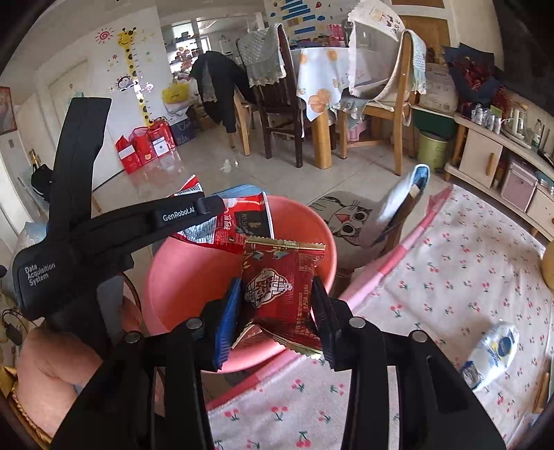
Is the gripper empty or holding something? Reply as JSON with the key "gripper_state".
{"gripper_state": "holding something"}
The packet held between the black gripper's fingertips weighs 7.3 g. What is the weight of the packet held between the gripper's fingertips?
The packet weighs 7.3 g.
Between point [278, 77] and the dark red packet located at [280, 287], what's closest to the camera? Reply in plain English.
Should be the dark red packet located at [280, 287].
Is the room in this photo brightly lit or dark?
Brightly lit
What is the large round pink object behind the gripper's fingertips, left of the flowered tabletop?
A plastic basin
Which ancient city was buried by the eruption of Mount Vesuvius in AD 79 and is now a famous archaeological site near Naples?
Pompeii
